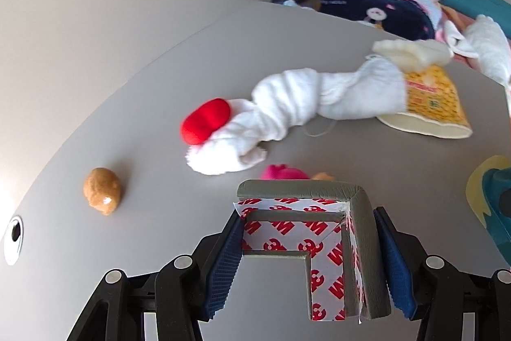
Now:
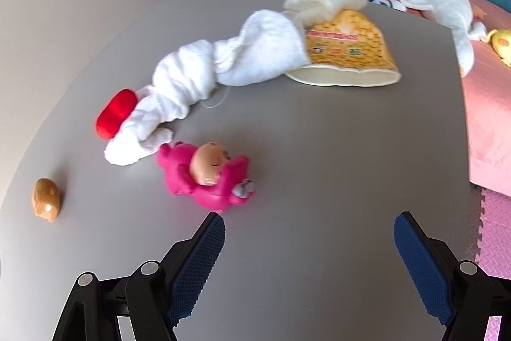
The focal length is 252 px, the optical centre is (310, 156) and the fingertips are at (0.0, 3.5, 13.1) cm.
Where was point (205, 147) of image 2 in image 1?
[321, 176]
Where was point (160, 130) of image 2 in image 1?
[256, 147]
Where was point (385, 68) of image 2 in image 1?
[461, 124]
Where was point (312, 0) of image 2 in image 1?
[407, 51]
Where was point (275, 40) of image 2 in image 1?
[380, 86]
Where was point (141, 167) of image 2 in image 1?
[226, 180]
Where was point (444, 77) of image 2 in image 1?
[500, 135]
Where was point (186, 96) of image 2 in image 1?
[288, 119]
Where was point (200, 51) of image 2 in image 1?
[310, 80]
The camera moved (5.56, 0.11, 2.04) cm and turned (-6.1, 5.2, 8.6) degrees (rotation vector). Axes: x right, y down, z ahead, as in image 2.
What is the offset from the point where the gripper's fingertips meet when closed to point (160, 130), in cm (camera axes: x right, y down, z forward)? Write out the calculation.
Match in image 1: (256, 147)
Lens distortion: too large to triangulate
Estimated depth: about 17.4 cm
Right of the camera: about -12.0 cm
Down from the camera: about -2.1 cm
Offset = (right, down, depth) - fingertips = (-12.0, -2.1, 17.4) - (0.0, 3.5, 13.1) = (-12.0, -5.6, 4.3) cm
Between the fingers? no
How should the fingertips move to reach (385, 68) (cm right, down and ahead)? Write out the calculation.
Match in image 1: (461, 124)
Lens distortion: too large to triangulate
Estimated depth: about 20.1 cm
Right of the camera: about 6.4 cm
Down from the camera: about -7.6 cm
Offset = (right, down, depth) - fingertips = (6.4, -7.6, 20.1) - (0.0, 3.5, 13.1) = (6.4, -11.1, 7.0) cm
Between the fingers? no
